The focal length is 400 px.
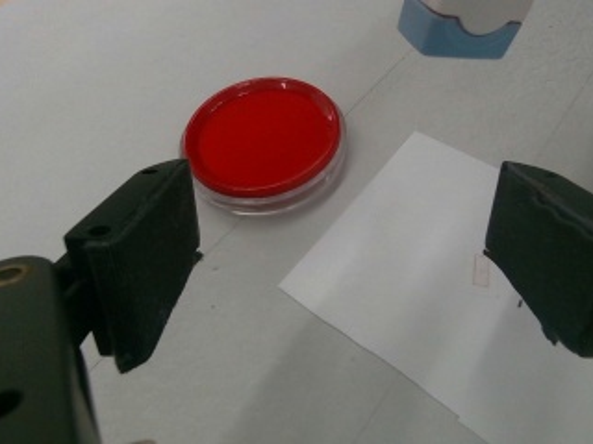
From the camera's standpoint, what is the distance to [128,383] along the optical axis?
15.0 cm

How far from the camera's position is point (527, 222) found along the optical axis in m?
0.073

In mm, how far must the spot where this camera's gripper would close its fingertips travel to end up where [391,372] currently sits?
71

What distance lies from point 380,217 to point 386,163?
31 mm

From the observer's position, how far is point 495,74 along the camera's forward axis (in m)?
0.216

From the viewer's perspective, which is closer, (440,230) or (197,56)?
(440,230)

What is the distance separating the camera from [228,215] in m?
0.186

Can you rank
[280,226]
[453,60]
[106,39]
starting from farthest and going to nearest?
[106,39] > [453,60] > [280,226]

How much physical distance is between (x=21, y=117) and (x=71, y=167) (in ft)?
0.202

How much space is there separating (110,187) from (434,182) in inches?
6.21

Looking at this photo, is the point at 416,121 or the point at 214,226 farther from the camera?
the point at 416,121

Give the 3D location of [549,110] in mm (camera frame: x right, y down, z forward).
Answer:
(129, -57, 198)

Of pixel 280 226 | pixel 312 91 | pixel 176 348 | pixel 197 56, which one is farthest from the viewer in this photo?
pixel 197 56

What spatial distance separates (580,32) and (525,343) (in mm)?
199

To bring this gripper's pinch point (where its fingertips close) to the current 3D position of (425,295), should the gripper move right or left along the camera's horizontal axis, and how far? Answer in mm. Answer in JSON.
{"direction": "right", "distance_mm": 40}

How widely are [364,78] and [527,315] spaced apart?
151mm

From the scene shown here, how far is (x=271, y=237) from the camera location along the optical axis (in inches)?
6.98

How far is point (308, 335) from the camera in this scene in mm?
152

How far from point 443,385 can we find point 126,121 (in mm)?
208

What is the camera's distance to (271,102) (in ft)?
0.676

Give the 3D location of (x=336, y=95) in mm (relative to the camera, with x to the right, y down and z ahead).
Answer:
(22, -70, 222)

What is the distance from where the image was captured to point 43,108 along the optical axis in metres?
0.246

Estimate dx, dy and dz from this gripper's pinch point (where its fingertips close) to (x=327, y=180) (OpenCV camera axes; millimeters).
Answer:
(4, -15, 77)

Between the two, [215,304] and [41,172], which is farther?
[41,172]

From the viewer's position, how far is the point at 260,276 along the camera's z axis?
168 mm

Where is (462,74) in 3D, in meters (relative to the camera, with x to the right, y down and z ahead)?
(0.093, -0.082, 0.220)

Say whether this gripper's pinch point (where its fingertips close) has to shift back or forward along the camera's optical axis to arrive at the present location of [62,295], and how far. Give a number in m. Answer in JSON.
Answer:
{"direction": "back", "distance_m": 0.041}
